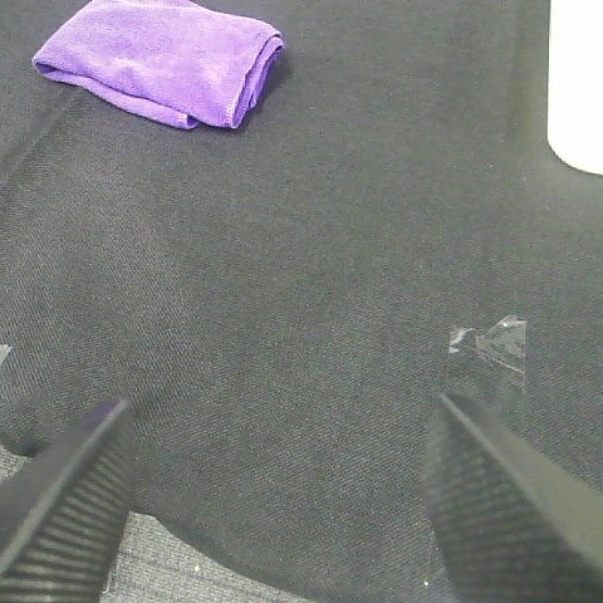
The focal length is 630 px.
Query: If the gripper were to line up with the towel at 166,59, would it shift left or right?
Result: left
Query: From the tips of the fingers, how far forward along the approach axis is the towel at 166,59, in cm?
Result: About 43.0 cm, forward only.
